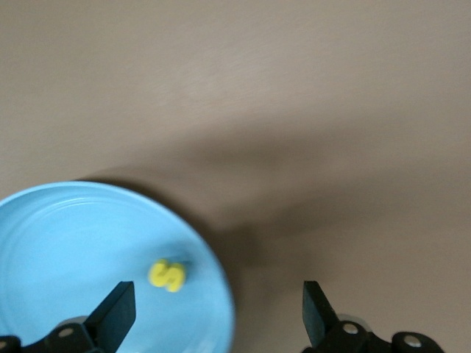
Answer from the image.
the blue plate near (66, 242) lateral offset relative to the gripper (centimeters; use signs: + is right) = -12
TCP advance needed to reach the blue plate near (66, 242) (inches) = 2
